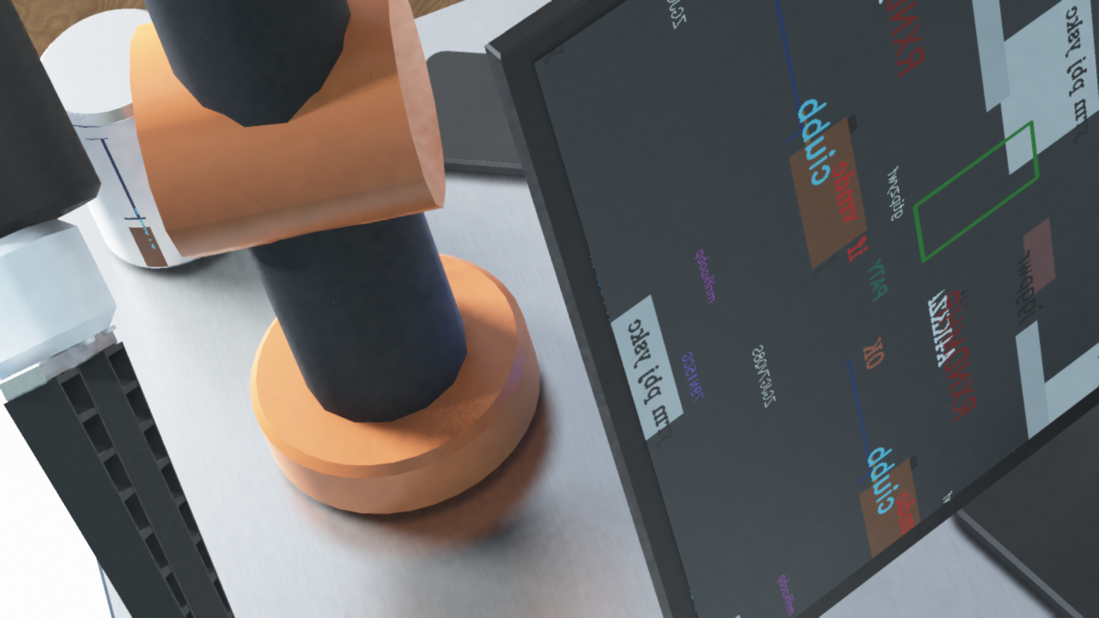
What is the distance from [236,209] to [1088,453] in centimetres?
37.0

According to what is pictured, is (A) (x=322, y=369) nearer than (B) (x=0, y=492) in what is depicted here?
Yes

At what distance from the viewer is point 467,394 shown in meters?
1.281

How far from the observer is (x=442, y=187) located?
1198 millimetres

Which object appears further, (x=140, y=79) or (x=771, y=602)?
(x=140, y=79)

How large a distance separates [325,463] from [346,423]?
0.072 feet

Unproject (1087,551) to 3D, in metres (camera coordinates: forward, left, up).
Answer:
(1.196, -0.219, -0.099)

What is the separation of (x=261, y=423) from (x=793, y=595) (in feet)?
1.089

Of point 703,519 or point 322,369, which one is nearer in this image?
point 703,519

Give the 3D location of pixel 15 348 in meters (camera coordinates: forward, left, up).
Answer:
(0.844, 0.154, -0.011)

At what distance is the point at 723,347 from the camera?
93.8cm

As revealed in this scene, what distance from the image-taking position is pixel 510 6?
147.9 cm

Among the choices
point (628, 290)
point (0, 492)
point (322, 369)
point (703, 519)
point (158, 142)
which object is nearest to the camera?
point (628, 290)

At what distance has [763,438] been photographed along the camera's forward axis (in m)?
0.981

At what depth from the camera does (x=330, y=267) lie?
1200 mm

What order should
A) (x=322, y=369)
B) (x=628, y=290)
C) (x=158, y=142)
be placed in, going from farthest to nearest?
(x=322, y=369), (x=158, y=142), (x=628, y=290)

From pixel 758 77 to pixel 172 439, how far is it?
545 mm

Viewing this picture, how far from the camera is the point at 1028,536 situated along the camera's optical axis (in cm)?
120.6

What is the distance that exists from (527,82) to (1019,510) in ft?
1.556

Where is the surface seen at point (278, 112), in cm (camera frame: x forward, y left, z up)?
(113.3, 10.5, 7.6)

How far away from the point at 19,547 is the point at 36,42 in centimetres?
50.8

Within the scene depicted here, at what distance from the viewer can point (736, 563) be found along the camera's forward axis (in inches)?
39.97

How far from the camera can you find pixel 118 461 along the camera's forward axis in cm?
86.0
